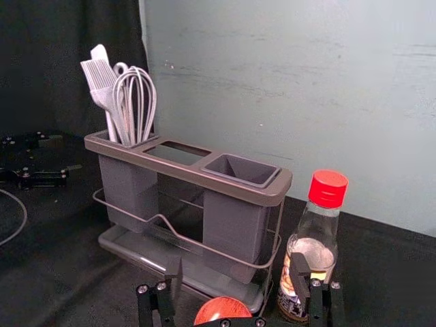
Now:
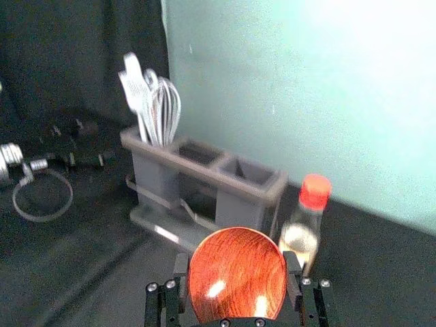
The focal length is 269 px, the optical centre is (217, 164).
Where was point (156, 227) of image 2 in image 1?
[131, 254]
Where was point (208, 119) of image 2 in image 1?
[193, 138]
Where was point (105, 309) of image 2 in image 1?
out of view
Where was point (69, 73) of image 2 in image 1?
[41, 91]
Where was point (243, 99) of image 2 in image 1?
[229, 115]
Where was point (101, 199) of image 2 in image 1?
[66, 222]
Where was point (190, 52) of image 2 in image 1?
[172, 68]
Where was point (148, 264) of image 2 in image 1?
[118, 300]
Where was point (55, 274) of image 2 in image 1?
out of view
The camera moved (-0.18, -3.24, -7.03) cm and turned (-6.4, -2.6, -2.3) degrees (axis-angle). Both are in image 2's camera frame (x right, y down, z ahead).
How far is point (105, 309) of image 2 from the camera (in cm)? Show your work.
Match in image 1: out of view, so can't triangulate
Estimated depth ≈ 33.5 cm
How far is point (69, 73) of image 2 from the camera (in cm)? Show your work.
Match in image 1: (41, 91)
Lens distortion: small
With the camera's turn undone = (41, 91) rotated by (6.4, 2.6, 2.3) degrees = (55, 53)
Parallax in y = 53 - 73 = -20 px
Pixels from centre = 53 - 164 = -111 px
Depth = (focal length · move down - pixels from centre · move ahead) / parallax = (269 · (-3.24) - (-111) · (-7.03)) / (-20) = (-871.56 - 780.33) / (-20) = -1651.89 / (-20) = 82.6 cm
